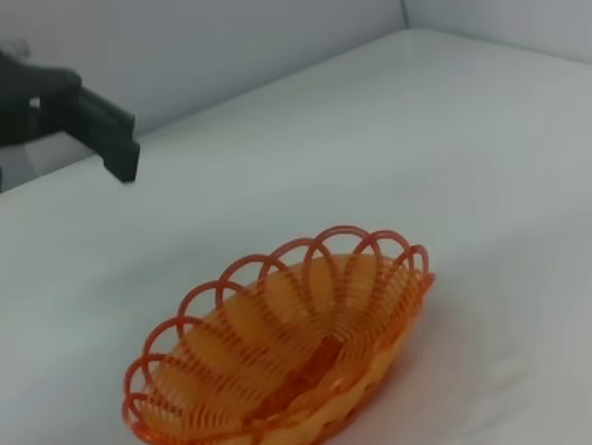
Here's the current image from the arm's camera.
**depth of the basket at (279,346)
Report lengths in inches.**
About 20.5 inches.

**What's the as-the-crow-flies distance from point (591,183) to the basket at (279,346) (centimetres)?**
Roughly 22.9 centimetres in a straight line.

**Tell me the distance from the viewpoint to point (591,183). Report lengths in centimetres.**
62.1 centimetres or so.

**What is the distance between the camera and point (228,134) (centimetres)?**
Roughly 88.2 centimetres from the viewpoint.

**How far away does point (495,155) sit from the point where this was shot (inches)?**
That's 27.3 inches.

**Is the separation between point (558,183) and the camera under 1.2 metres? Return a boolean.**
true

